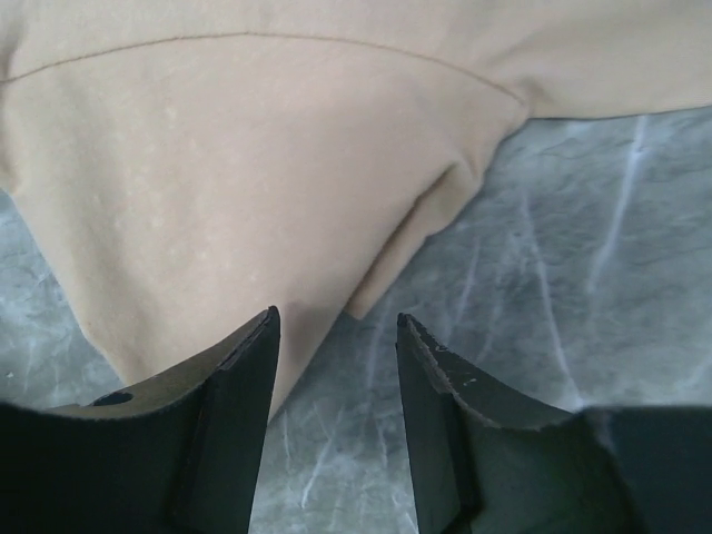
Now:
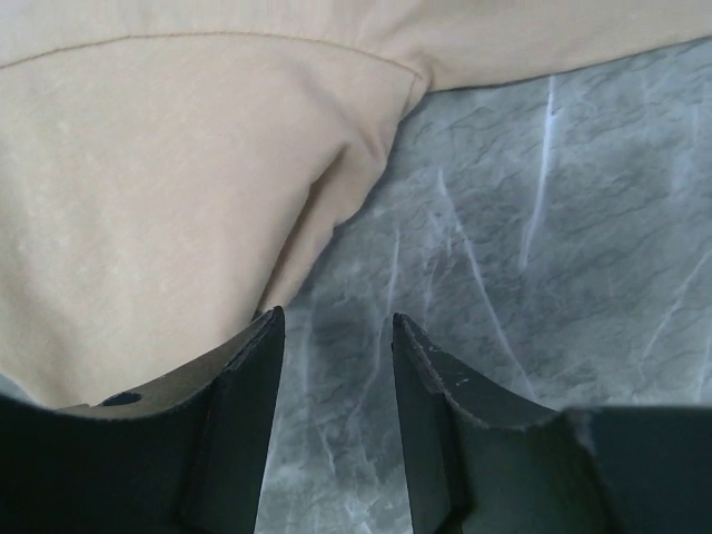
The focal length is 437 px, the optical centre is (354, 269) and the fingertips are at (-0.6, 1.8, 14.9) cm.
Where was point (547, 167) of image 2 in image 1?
[626, 201]
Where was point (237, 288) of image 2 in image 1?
[330, 286]
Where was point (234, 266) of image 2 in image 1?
[329, 265]
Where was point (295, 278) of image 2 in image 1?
[384, 281]
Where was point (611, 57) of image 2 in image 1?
[700, 104]
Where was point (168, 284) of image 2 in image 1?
[258, 274]
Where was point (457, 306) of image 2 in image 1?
[523, 322]
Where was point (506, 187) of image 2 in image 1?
[584, 215]
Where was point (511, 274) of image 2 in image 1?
[577, 297]
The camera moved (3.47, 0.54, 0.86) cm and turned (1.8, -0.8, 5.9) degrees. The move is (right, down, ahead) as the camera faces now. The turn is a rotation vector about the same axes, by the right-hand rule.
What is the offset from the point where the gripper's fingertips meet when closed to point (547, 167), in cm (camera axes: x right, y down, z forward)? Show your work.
In image 1: (626, 201)
Lens distortion: small
Without the rotation = (626, 201) rotated by (-1.8, 0.8, -5.9) degrees = (625, 186)
Parallax in x = 625 − 547 = 78 px
Pixels from centre = 625 − 354 = 271 px
Depth = (focal length × move right − pixels from centre × move ahead) / parallax = (437 × 3.47 − 271 × 0.86) / 78 = (1516.39 − 233.06) / 78 = 1283.33 / 78 = 16.5 cm
Right of the camera = (x − centre x) × depth / focal length = (547 − 354) × 16.5 / 437 = 7.3 cm
Down from the camera = (y − centre y) × depth / focal length = (167 − 269) × 16.5 / 437 = -3.9 cm
From the fingertips = (right, down, depth) − fingertips = (7.3, -3.9, 16.5) − (-0.6, 1.8, 14.9) = (7.9, -5.7, 1.6) cm
Would closing now pinch that exact spot? no
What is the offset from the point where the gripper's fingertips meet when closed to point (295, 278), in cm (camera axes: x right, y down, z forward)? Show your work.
In image 1: (384, 281)
Lens distortion: small
Without the rotation = (384, 281) rotated by (-1.8, 0.8, -5.9) degrees = (392, 291)
Parallax in x = 392 − 295 = 97 px
Pixels from centre = 392 − 354 = 38 px
Depth = (focal length × move right − pixels from centre × move ahead) / parallax = (437 × 3.47 − 38 × 0.86) / 97 = (1516.39 − 32.68) / 97 = 1483.71 / 97 = 15.3 cm
Right of the camera = (x − centre x) × depth / focal length = (295 − 354) × 15.3 / 437 = -2.1 cm
Down from the camera = (y − centre y) × depth / focal length = (278 − 269) × 15.3 / 437 = 0.3 cm
From the fingertips = (right, down, depth) − fingertips = (-2.1, 0.3, 15.3) − (-0.6, 1.8, 14.9) = (-1.5, -1.5, 0.4) cm
Would closing now pinch that exact spot? maybe
